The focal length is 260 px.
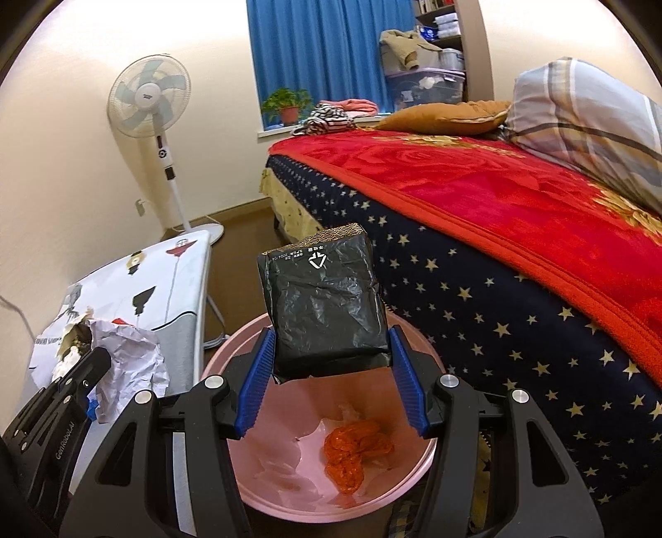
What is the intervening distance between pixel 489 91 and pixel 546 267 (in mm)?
2706

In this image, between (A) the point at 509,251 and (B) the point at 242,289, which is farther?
(B) the point at 242,289

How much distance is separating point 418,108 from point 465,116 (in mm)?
163

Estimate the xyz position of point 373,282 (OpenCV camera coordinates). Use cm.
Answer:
(2.3, 0.6, 13.1)

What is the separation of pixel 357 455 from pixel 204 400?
0.39m

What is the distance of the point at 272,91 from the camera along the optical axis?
1.68 m

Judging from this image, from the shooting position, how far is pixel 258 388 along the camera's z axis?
8.5cm

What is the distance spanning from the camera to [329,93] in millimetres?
1840

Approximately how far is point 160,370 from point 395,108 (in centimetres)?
264.6

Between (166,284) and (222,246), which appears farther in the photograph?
(222,246)

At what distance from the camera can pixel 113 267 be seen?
0.47m

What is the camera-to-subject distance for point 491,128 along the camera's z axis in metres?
0.65

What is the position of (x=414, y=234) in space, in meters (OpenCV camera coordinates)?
(0.074, -0.033, 0.215)

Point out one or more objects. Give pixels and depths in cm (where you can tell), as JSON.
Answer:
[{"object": "black crinkled packet", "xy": [327, 306], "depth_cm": 12.7}, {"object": "orange wrapper", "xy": [356, 451], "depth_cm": 33.7}, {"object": "bed", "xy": [517, 232], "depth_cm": 14.9}, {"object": "pink bin", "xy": [286, 493]}]

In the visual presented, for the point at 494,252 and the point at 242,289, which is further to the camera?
the point at 242,289

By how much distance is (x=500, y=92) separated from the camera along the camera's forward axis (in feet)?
5.25

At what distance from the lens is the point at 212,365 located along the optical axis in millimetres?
246

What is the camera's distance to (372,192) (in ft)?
0.92
